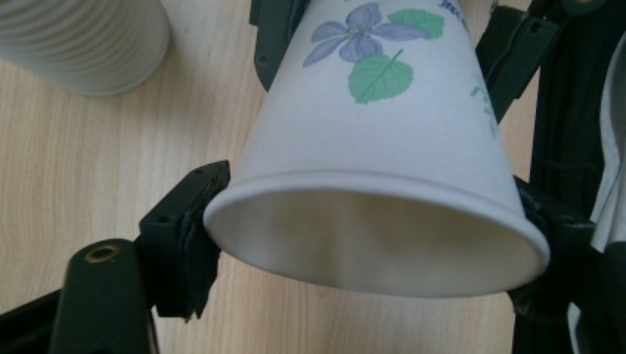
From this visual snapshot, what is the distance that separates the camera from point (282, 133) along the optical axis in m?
0.065

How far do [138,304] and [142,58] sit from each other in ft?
0.470

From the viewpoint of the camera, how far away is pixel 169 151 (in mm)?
174

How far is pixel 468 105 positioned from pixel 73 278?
85mm

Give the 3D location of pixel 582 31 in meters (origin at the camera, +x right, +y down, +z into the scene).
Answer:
(0.178, -0.096, 0.211)

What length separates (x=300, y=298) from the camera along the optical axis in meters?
0.183

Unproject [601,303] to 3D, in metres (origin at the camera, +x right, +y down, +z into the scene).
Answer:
(0.056, 0.025, 0.062)

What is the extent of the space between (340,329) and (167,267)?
5.57 inches

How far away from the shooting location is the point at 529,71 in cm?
9.0

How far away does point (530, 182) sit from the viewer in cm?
21.0

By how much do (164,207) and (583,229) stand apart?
0.309 feet

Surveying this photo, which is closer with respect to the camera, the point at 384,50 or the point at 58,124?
the point at 384,50

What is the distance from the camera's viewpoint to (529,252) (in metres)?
0.067

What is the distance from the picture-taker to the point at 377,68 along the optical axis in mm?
67

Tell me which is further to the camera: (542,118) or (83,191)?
(542,118)

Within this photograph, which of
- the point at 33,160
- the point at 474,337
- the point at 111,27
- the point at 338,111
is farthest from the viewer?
the point at 474,337

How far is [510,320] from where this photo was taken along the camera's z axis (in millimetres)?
200

